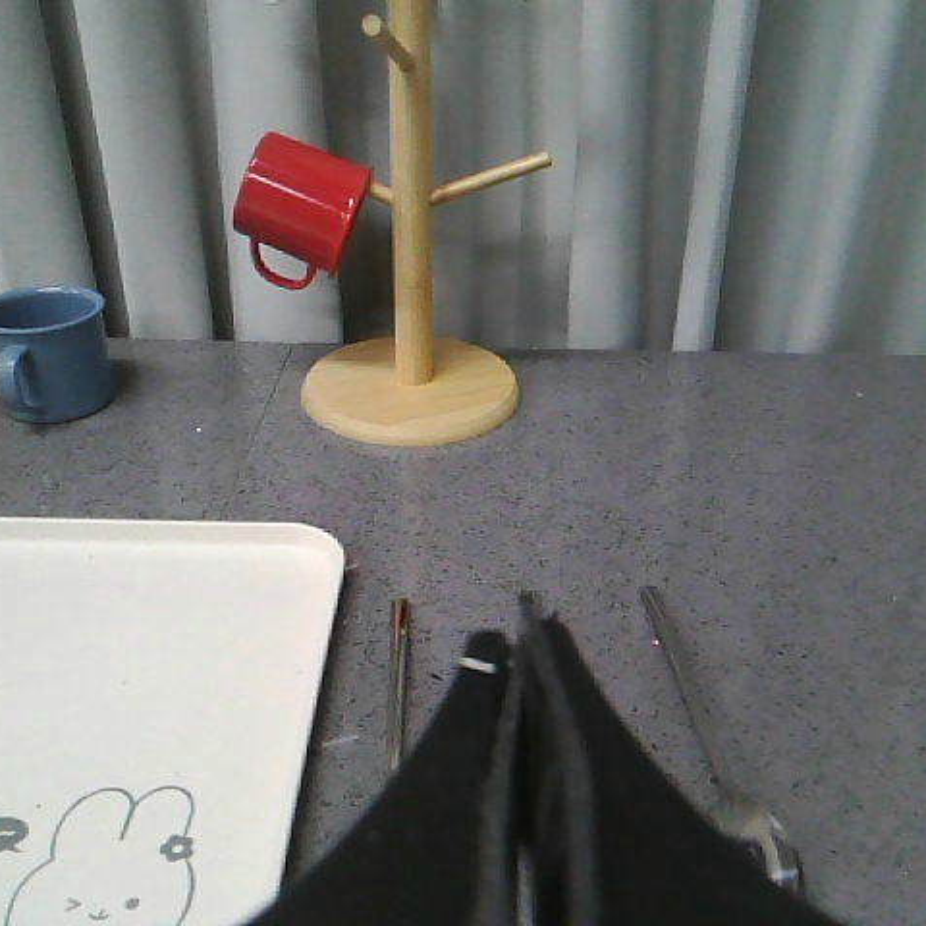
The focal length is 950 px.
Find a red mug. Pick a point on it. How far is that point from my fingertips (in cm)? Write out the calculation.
Where the fingertips would meet: pixel (529, 701), depth: about 11.7 cm
Red mug: pixel (303, 193), depth: about 56.9 cm
Ahead = object depth - fingertip depth = 56.9 - 11.7 = 45.2 cm
Right of the fingertips: about -12.3 cm
Down from the fingertips: about -17.9 cm
Total distance = sqrt(ahead^2 + right^2 + down^2) = sqrt(45.2^2 + (-12.3)^2 + (-17.9)^2) = 50.1 cm
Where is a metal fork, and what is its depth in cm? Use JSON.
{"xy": [739, 815], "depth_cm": 36.9}
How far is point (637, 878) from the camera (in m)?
0.065
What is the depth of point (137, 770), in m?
0.373
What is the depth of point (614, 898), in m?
0.063
